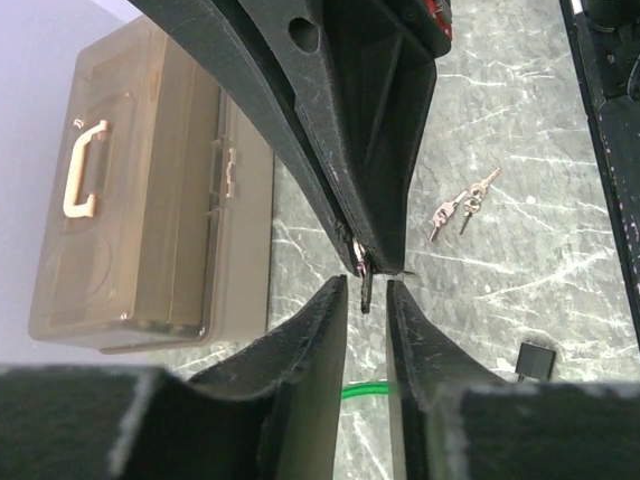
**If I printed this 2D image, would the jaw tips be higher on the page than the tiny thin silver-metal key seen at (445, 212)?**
no

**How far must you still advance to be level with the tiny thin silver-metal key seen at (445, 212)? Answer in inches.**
11.7in

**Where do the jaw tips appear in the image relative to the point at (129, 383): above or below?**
above

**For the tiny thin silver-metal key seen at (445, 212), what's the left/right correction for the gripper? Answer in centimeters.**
right: 7.2cm

